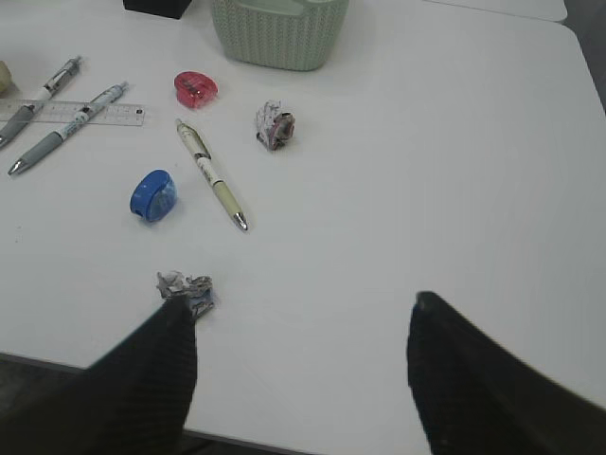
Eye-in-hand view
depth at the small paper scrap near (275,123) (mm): 439
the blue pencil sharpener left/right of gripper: left
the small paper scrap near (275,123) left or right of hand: left
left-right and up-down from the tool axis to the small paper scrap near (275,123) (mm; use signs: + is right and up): -17, -34
